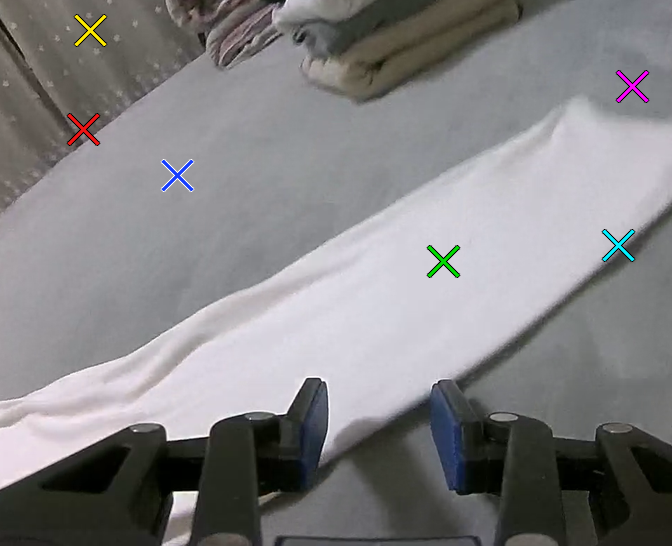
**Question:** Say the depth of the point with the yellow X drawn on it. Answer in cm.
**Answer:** ~216.1 cm

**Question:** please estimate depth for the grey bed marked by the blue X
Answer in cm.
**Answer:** ~57.1 cm

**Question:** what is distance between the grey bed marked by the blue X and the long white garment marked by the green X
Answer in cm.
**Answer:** ~42.7 cm

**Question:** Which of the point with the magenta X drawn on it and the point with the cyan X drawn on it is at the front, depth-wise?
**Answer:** The point with the cyan X drawn on it

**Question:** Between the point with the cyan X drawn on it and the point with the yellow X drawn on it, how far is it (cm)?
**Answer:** ~265.4 cm

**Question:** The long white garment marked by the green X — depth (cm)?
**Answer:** ~22.5 cm

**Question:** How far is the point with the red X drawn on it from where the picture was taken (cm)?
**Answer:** ~235.5 cm

